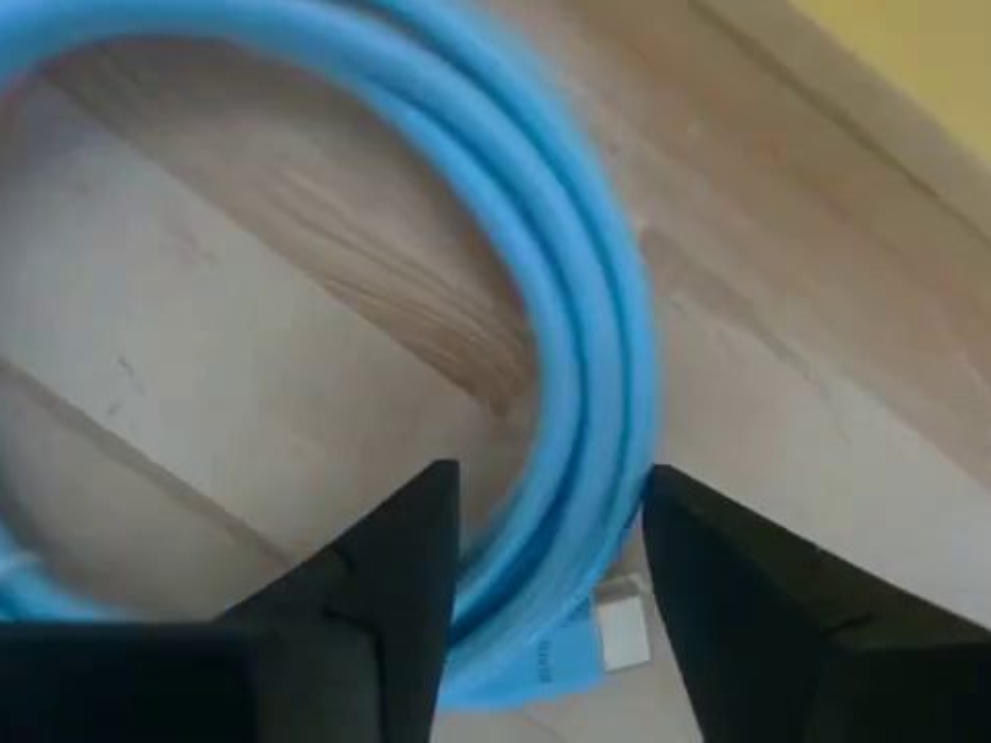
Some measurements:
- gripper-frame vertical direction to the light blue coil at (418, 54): up
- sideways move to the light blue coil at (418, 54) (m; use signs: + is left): 0.02
